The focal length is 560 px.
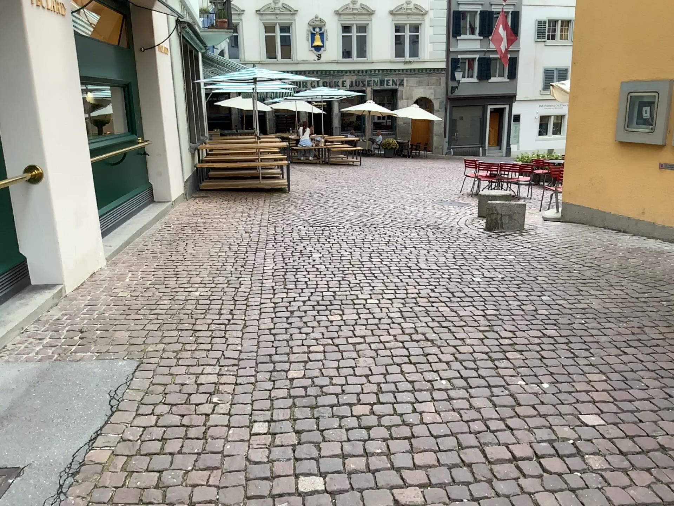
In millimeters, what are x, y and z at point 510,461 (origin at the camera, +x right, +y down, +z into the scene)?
(760, 880, 2375)

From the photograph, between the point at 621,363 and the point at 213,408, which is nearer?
the point at 213,408

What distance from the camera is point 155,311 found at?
13.7ft

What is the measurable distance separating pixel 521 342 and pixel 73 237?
3574mm

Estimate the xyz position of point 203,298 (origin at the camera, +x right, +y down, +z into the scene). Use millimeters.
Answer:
(-1027, 355, 4473)

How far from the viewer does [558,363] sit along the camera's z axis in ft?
10.8

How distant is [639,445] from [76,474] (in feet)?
7.96

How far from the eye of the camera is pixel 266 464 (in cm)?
240

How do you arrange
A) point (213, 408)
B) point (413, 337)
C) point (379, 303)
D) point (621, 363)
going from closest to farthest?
point (213, 408) < point (621, 363) < point (413, 337) < point (379, 303)

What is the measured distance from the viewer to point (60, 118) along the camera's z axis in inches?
179

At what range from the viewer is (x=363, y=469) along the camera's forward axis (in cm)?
236

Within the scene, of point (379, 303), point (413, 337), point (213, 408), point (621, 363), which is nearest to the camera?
point (213, 408)

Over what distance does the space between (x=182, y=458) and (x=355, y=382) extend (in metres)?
1.06

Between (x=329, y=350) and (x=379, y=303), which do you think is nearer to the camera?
(x=329, y=350)

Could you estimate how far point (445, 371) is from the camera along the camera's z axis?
321 centimetres

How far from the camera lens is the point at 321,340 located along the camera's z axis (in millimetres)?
3693

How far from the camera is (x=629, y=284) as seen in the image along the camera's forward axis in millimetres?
4875

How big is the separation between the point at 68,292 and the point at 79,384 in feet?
5.64

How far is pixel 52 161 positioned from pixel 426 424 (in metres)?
3.52

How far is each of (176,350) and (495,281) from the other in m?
2.82

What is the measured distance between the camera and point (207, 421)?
8.92ft

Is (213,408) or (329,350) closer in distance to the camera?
(213,408)

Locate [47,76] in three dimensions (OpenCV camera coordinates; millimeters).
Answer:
(-2221, -1382, 4383)
